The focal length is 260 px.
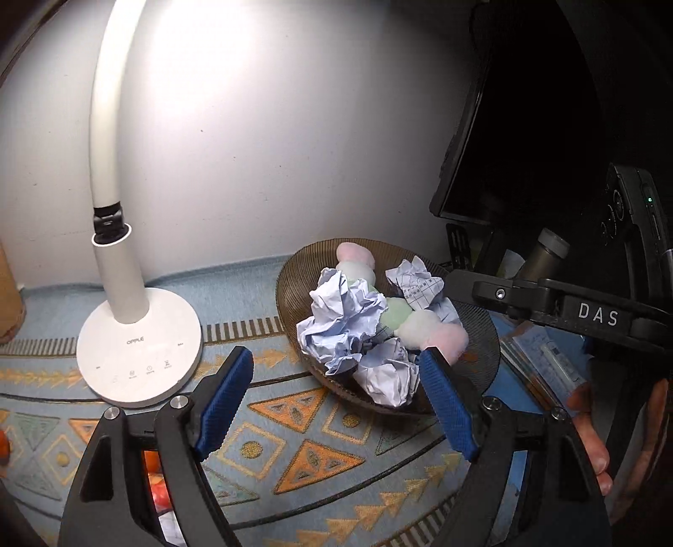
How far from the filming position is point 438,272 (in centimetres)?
36.9

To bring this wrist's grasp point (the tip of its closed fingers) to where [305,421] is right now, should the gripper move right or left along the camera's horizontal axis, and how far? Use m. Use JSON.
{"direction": "left", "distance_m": 0.026}

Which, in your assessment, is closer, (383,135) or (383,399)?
(383,399)

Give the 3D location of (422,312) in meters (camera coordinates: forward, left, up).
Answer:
(0.265, -0.095, -0.033)

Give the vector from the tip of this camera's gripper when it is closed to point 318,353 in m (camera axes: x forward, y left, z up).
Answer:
(0.051, 0.011, -0.018)

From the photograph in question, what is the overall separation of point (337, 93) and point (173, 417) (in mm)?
330

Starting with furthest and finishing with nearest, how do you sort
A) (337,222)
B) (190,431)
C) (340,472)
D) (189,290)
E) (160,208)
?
(337,222) > (189,290) > (160,208) > (340,472) > (190,431)

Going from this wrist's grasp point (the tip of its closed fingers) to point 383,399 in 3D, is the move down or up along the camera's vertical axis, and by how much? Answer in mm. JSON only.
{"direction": "down", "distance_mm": 56}

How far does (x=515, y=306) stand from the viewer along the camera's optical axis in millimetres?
103

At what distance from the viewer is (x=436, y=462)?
198 millimetres

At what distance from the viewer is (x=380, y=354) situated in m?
0.216

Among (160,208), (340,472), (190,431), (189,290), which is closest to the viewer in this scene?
(190,431)

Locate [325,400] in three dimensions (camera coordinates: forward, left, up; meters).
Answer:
(0.240, 0.008, -0.120)

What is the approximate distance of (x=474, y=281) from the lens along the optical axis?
0.436 feet

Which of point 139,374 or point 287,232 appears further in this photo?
point 287,232

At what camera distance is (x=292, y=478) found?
0.551ft

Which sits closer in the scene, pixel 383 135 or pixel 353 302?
pixel 353 302

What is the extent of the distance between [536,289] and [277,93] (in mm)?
292

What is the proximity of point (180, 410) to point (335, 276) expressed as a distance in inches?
5.58

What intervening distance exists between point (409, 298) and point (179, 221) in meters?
0.286

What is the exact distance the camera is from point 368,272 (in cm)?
30.2

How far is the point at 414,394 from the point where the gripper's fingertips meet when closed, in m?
0.113

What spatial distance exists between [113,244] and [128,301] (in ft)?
0.227

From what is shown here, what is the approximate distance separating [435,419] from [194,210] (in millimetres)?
368

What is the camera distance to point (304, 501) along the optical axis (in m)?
0.152

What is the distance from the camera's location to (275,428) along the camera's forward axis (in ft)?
0.665

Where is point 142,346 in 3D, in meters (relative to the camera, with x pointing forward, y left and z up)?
(0.205, 0.195, -0.067)
